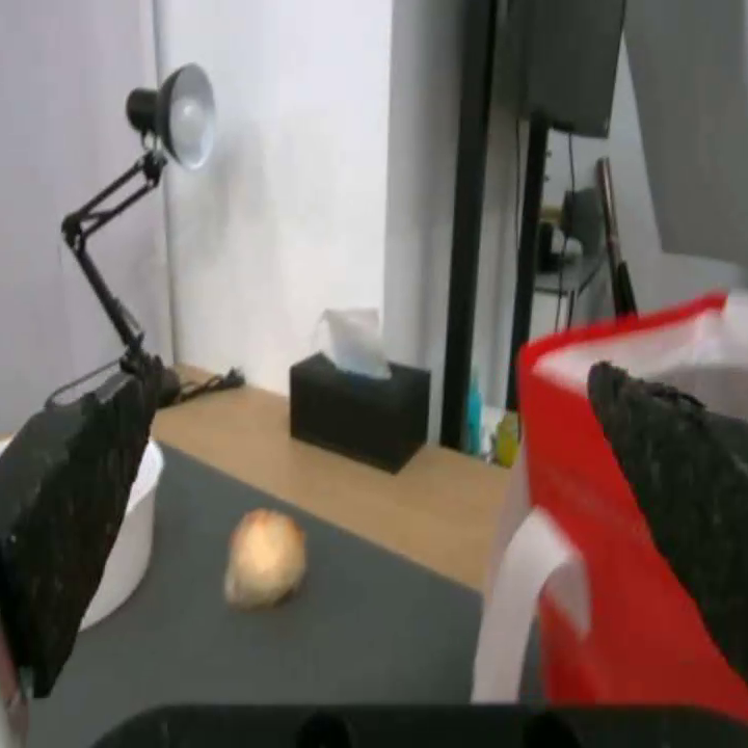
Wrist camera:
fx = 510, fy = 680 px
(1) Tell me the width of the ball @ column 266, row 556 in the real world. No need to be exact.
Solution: Approximately 0.08 m.
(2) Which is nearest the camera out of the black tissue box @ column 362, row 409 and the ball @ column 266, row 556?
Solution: The ball.
